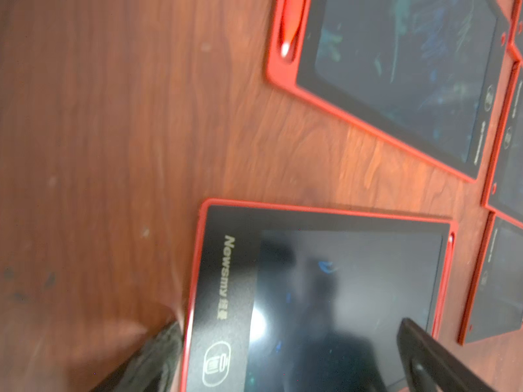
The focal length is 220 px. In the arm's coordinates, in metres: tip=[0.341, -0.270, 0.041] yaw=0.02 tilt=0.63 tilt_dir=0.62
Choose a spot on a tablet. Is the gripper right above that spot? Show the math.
Tablet: pixel (310, 281)
Going straight down, the gripper lands at: (272, 302)
Error right in the image ~ 0.024 m
Error up in the image ~ 0.005 m
Image right, in the arm's axes = (cos(yaw), sin(yaw)) = (cos(0.02), sin(0.02)) = (1.000, 0.020)
Image up, in the arm's axes = (-sin(yaw), cos(yaw)) = (-0.020, 1.000)
Move = error right * image right + error up * image up = 0.024 * (1.000, 0.020) + 0.005 * (-0.020, 1.000) = (0.024, 0.005) m
New position = tip + move = (0.341, -0.270) + (0.024, 0.005) = (0.365, -0.265) m
Length of the move = sqrt(0.024**2 + 0.005**2) = 0.025 m
Lined up (within 0.02 m)? 0.025 >= 0.02, so no
